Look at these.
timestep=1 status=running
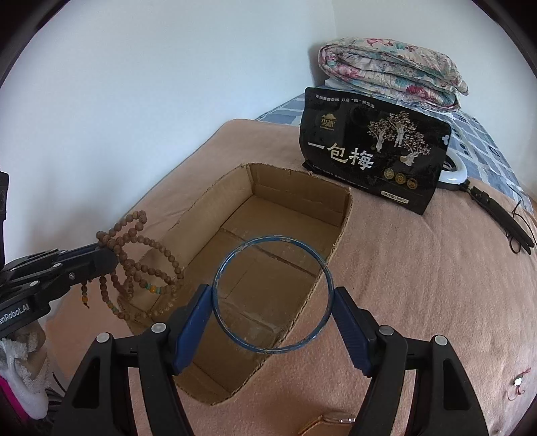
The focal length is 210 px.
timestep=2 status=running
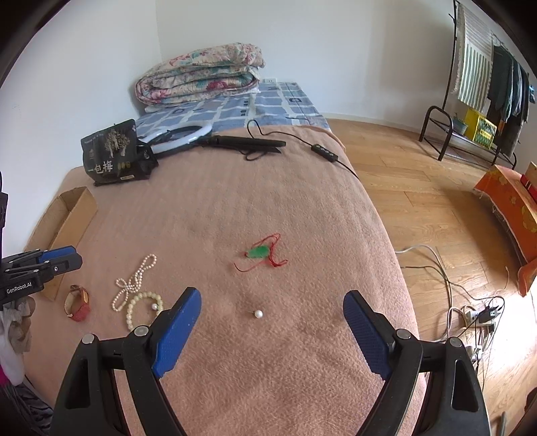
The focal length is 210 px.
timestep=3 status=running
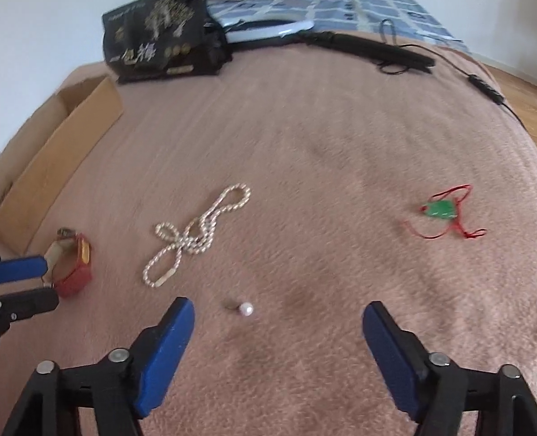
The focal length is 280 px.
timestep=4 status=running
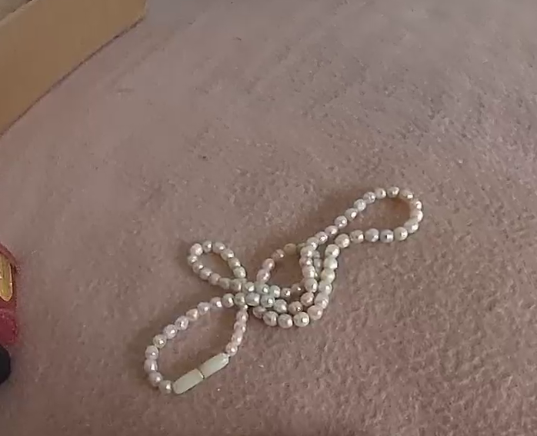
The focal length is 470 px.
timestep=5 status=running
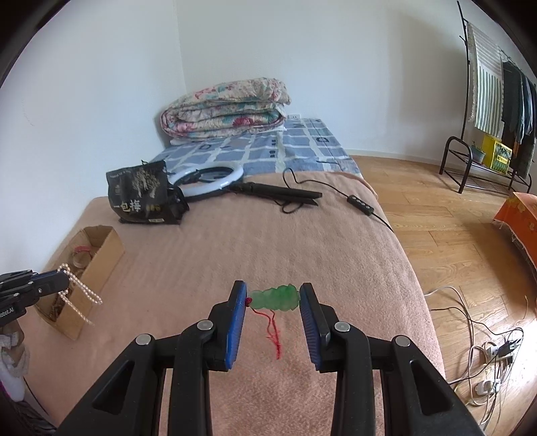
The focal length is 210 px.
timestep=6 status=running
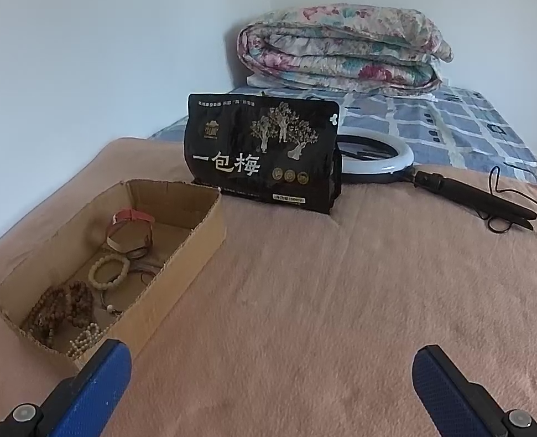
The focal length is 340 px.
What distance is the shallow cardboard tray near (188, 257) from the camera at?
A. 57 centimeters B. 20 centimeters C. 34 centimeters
C
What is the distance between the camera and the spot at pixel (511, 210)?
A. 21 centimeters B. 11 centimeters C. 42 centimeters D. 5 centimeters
C
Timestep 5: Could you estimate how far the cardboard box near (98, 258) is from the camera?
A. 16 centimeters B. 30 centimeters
B
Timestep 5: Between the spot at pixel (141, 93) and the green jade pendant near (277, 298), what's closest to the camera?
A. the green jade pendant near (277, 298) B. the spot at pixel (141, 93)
A
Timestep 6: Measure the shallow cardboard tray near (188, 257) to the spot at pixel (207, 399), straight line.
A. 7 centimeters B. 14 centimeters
B
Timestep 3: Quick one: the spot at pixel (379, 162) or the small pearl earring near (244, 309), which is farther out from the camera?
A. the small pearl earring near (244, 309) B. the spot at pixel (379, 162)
B
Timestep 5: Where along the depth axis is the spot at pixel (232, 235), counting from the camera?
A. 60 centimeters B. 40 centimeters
B
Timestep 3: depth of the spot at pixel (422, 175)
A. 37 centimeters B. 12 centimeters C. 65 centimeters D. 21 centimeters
D
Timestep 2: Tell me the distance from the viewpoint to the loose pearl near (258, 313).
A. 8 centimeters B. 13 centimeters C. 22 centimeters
C
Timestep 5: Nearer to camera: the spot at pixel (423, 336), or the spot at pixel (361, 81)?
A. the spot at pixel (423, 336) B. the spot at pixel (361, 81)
A
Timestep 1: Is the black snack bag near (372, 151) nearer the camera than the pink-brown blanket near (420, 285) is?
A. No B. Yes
A
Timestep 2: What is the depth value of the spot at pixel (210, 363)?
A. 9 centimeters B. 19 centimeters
B
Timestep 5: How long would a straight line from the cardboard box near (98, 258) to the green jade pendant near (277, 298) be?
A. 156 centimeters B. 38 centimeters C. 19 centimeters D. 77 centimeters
B
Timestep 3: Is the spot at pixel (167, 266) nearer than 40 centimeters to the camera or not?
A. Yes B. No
A
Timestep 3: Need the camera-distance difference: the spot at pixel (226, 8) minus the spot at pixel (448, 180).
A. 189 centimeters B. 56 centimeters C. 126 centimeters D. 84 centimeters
B
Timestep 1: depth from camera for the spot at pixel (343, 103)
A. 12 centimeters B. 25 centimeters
B
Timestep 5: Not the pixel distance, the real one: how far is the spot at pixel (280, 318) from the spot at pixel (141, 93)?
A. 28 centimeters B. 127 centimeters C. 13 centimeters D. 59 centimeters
B
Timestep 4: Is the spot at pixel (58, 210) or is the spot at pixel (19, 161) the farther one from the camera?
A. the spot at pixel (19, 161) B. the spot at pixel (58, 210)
A
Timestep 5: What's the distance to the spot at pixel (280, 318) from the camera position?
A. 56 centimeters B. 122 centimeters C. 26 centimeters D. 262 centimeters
C
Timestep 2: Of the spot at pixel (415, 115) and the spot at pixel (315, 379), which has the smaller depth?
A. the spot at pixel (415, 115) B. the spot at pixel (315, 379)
B
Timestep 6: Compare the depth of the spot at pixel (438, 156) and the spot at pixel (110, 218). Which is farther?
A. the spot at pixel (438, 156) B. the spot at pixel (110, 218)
A
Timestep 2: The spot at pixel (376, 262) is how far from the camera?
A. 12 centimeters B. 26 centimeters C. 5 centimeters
B
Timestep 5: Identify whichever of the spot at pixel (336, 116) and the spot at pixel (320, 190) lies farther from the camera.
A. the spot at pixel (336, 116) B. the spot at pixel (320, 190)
A
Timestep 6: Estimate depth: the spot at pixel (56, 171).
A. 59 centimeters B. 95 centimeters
A
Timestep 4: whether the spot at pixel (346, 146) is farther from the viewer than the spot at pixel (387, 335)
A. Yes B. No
A
